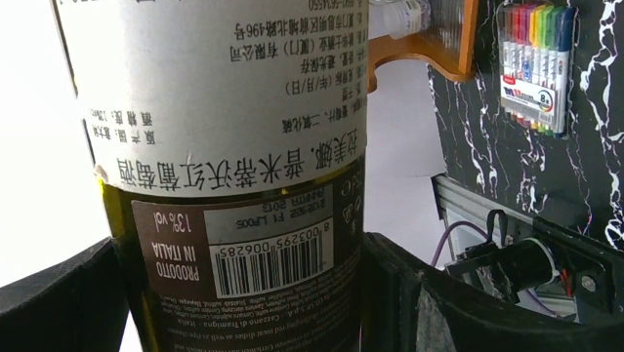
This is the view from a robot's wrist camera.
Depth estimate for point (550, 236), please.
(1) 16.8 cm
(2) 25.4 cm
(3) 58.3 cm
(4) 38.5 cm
(3) 58.3 cm
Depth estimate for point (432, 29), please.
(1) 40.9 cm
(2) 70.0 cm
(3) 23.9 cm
(2) 70.0 cm
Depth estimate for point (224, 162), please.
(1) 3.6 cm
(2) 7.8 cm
(2) 7.8 cm
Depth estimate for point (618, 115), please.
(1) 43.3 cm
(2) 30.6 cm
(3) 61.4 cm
(1) 43.3 cm
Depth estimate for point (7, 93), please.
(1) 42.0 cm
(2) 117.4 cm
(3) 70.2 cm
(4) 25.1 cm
(3) 70.2 cm
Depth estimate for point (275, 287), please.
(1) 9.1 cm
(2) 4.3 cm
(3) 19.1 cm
(1) 9.1 cm
